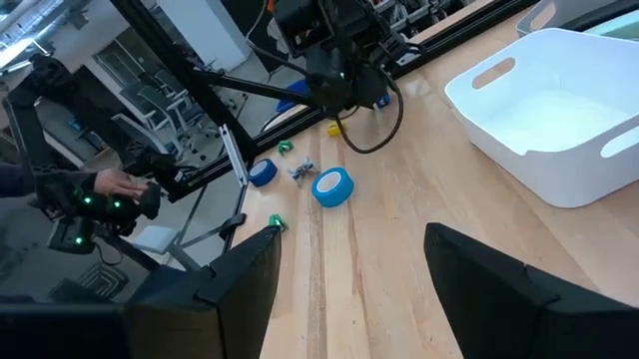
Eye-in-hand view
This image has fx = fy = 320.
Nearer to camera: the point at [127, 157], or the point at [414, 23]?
The point at [127, 157]
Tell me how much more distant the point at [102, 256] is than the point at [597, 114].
82.5 centimetres
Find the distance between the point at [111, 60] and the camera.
429.0 centimetres
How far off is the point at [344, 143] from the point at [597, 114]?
36.4 centimetres
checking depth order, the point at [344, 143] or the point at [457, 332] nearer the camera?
The point at [457, 332]
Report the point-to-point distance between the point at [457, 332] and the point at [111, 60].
534.5 centimetres
